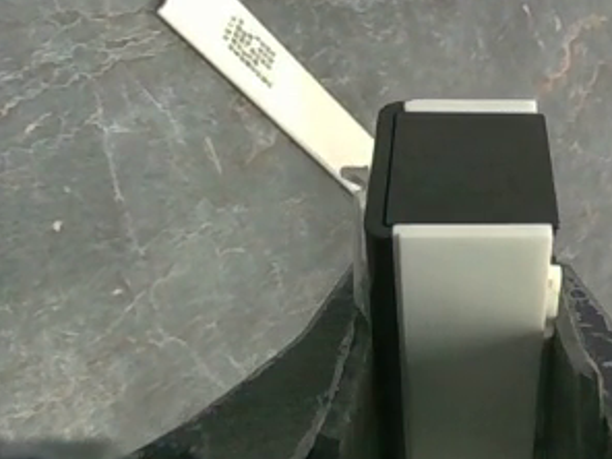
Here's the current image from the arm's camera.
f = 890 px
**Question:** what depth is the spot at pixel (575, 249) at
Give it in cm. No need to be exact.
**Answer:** around 53 centimeters

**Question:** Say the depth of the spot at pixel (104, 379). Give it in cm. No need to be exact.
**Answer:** around 26 centimeters

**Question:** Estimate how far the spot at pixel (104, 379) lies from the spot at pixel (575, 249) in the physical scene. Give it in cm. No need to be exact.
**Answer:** around 34 centimeters

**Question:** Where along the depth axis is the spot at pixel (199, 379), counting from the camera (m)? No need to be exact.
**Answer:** around 0.29 meters

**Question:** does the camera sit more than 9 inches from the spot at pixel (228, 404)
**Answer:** no

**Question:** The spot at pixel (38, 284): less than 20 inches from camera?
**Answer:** yes

